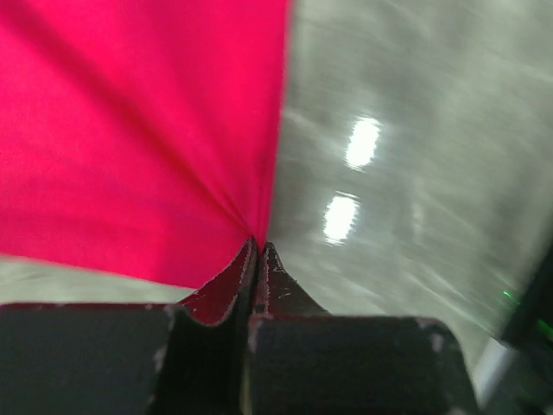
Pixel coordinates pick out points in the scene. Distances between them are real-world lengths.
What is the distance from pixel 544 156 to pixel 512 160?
0.050 ft

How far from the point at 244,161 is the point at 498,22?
0.130 m

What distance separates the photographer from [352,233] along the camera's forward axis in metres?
0.182

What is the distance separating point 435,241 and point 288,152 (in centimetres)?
9.3

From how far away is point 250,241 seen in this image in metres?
0.145

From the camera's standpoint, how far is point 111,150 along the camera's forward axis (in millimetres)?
169

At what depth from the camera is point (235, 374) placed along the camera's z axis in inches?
2.39

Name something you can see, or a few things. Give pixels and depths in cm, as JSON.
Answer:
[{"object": "cloth", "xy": [130, 130], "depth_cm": 16.5}]

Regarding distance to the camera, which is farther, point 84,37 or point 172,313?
point 84,37

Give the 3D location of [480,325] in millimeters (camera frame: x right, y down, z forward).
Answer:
(121, 68, 197)

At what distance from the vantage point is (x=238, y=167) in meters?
0.168

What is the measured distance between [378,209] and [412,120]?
4.7 cm

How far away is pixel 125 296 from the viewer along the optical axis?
199 millimetres

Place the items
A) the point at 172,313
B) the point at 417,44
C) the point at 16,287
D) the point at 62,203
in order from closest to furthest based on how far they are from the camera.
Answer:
the point at 172,313 < the point at 417,44 < the point at 62,203 < the point at 16,287

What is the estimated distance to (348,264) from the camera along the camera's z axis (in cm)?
18.8

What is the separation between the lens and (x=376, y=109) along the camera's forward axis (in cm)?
16.1

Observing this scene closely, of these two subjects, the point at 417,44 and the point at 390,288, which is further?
the point at 390,288

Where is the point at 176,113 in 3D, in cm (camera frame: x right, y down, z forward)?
(-4.7, -4.6, 16.1)
